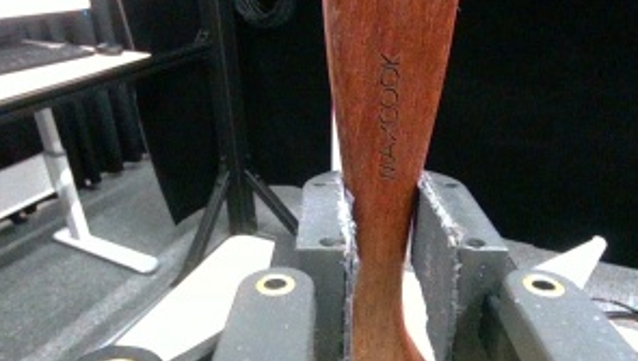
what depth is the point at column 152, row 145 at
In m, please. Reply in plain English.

From the viewpoint of this photo, the point at column 152, row 145 is 1.51 meters away.

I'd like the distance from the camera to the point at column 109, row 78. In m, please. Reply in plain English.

The estimated depth of the point at column 109, row 78 from the camera is 1.20 meters.

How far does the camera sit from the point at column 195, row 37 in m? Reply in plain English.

The point at column 195, row 37 is at a depth of 1.44 meters.

